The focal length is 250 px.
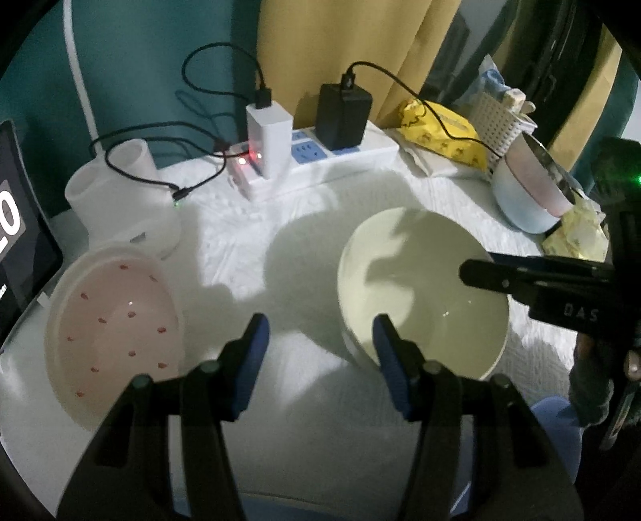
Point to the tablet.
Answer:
[18, 241]

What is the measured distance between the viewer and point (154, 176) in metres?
0.174

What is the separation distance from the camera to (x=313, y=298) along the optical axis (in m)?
0.183

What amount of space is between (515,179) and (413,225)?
18.6 cm

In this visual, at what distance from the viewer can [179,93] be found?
0.558 feet

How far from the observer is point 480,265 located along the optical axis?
0.138 metres

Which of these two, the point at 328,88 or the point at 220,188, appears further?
the point at 220,188

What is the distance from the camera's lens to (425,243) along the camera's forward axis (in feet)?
0.555

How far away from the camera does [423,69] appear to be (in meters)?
0.222

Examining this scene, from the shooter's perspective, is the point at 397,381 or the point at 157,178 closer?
the point at 397,381

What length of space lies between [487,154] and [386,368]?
32.8 centimetres

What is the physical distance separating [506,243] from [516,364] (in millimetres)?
152

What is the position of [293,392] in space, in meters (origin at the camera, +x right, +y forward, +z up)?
(-0.016, 0.146, -0.089)

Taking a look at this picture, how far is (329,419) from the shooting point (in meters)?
0.139

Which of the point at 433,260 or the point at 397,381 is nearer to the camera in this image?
the point at 397,381

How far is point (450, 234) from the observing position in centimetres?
15.7

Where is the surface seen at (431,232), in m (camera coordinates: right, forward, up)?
(0.081, 0.162, 0.019)

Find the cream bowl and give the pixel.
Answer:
[421, 297]

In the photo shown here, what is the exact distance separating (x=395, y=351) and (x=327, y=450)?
0.335 feet

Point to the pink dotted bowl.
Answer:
(108,329)
